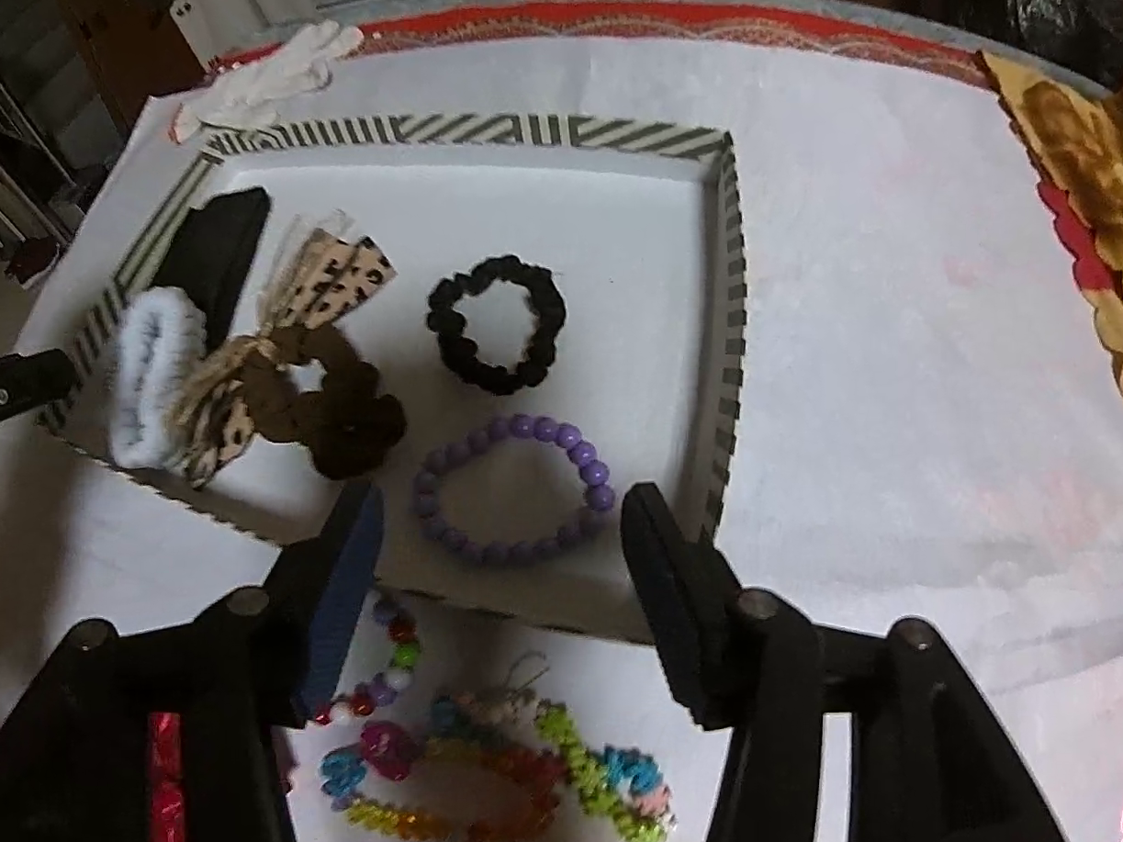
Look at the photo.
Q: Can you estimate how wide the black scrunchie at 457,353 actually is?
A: 5.7 cm
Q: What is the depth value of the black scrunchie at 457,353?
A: 23.7 cm
